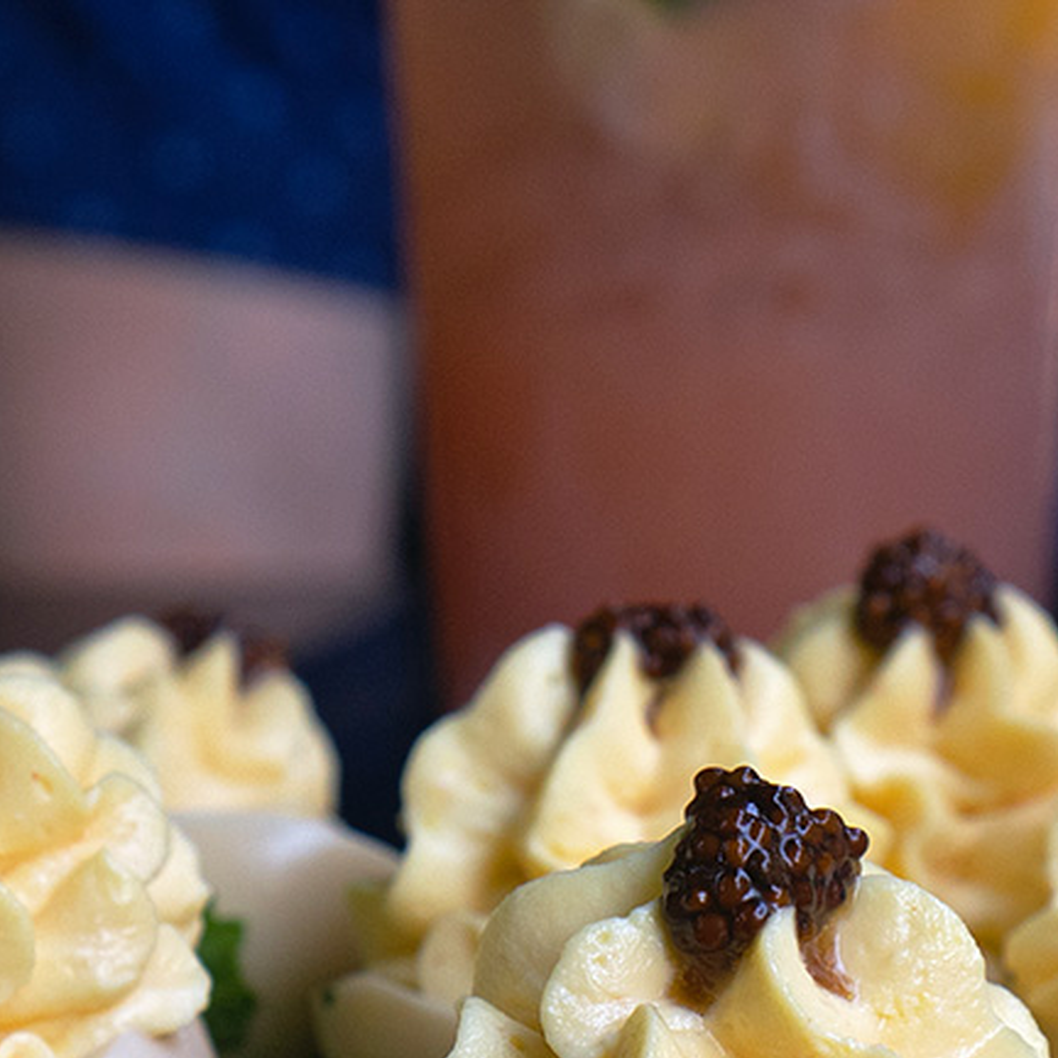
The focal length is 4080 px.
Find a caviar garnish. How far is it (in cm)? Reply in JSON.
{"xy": [755, 877], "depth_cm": 26.4}
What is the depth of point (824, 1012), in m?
0.267
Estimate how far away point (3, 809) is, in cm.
30.2
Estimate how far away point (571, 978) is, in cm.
26.7
